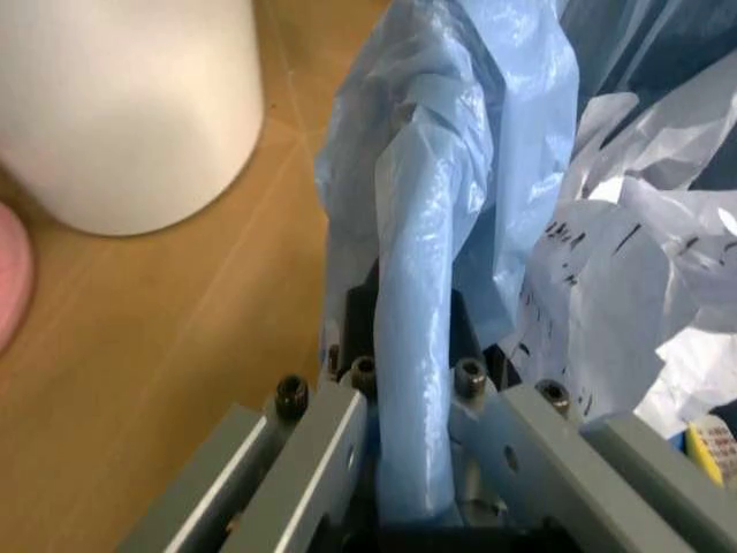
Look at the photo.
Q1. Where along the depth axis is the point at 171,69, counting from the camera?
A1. Approximately 0.382 m

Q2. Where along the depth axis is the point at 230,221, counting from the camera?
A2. Approximately 0.518 m

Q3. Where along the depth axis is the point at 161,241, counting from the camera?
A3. Approximately 0.500 m

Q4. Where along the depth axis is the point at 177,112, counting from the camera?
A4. Approximately 0.413 m

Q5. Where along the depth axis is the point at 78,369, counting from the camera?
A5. Approximately 0.432 m

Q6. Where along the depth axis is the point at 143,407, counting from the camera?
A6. Approximately 0.422 m

